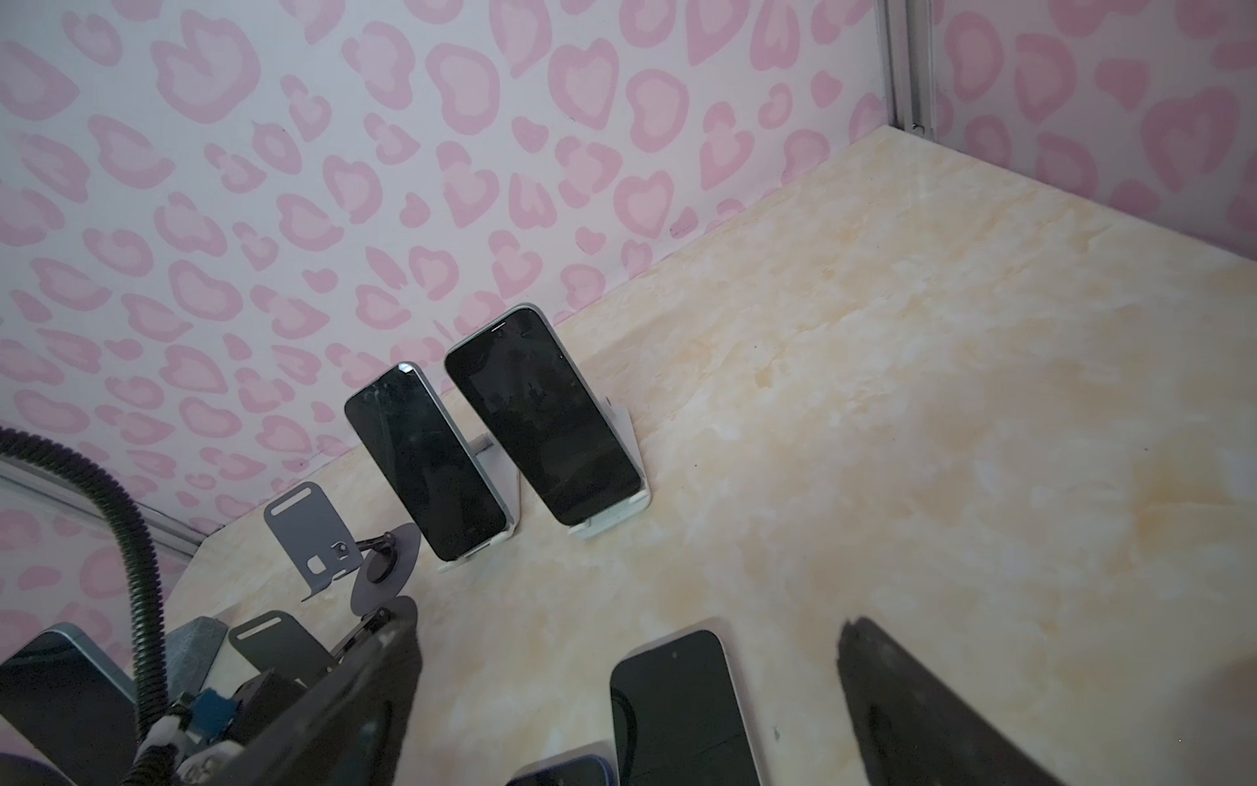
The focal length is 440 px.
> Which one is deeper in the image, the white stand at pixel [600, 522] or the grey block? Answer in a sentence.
The grey block is the farther one.
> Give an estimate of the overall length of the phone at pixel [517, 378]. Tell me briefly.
Approximately 14.4cm.
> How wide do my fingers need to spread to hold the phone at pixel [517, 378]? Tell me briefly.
roughly 7.0cm
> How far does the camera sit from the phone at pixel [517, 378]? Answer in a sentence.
That's 28.1cm.
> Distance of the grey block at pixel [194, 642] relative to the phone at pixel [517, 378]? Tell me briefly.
Approximately 50.7cm.
